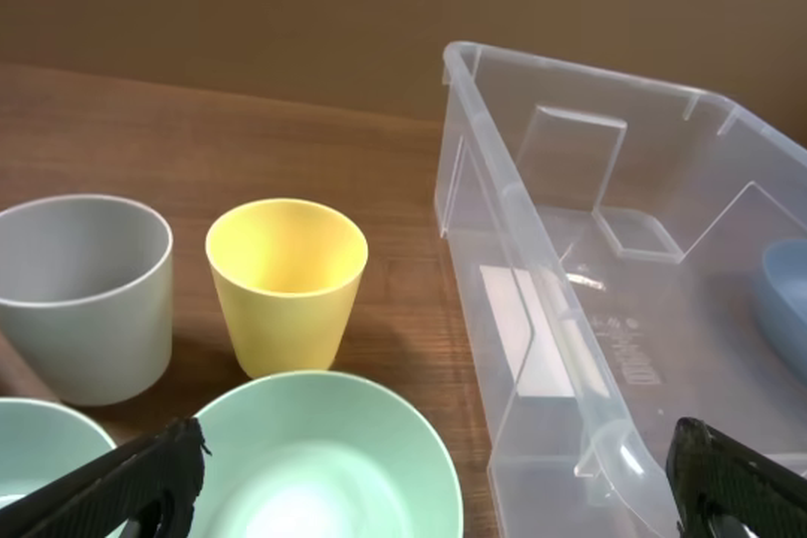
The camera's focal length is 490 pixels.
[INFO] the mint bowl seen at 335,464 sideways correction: Left by 2.0 inches.
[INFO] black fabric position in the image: No black fabric in this image.
